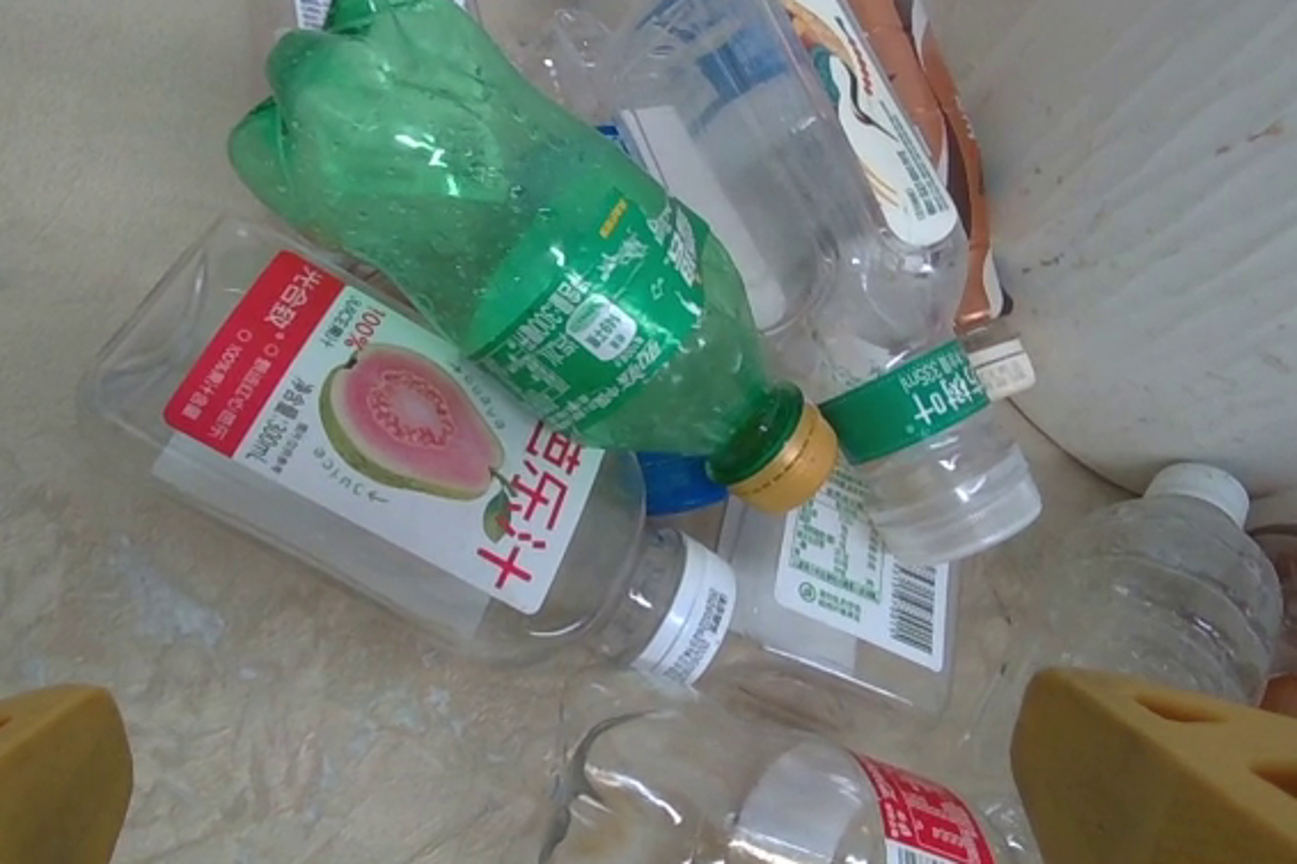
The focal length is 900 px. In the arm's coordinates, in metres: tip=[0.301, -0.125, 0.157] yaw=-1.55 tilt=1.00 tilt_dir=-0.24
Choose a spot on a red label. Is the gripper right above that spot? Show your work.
Red label: at (926, 819)
Where the gripper would land: (336, 797)
Gap right in the image: about 0.122 m
Gap up in the image: about -0.004 m
Image right, in the arm's axes = (cos(yaw), sin(yaw)) = (cos(-1.55), sin(-1.55)) = (0.021, -1.000)
Image up, in the arm's axes = (-sin(yaw), cos(yaw)) = (1.000, 0.021)
Move = gap right * image right + gap up * image up = 0.122 * (0.021, -1.000) + (-0.004) * (1.000, 0.021) = (-0.001, -0.122) m
Target = tip + move = (0.301, -0.125) + (-0.001, -0.122) = (0.300, -0.247) m
Length of the move = sqrt((-0.001)^2 + (-0.122)^2) = 0.122 m
Lined up (within 0.02 m)? 0.122 >= 0.02, so no
